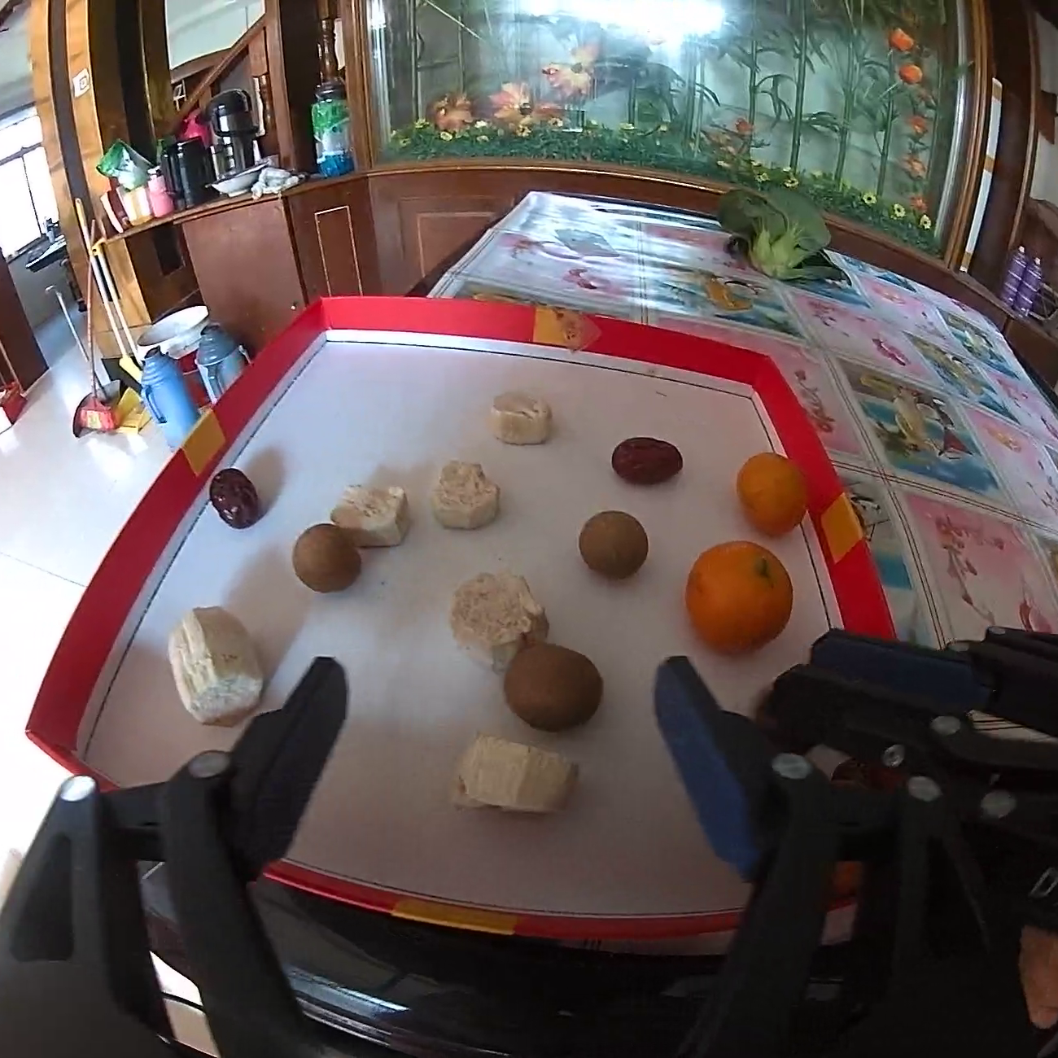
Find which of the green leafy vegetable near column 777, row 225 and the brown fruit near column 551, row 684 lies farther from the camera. The green leafy vegetable
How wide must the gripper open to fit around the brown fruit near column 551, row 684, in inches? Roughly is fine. 1 in
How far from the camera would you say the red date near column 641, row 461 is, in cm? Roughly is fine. 19 cm
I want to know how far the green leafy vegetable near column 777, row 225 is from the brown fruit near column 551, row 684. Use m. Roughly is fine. 0.51 m
